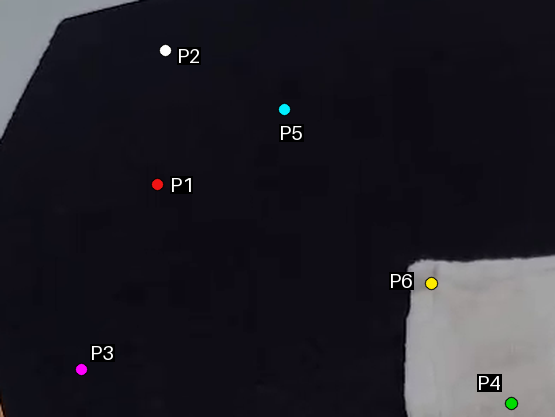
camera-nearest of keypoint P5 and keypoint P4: keypoint P4
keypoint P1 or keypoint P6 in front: keypoint P6
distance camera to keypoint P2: 23.9 in
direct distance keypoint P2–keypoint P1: 7.5 in
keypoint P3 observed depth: 13.6 in
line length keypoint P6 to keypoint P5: 7.4 in
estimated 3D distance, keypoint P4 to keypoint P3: 7.6 in
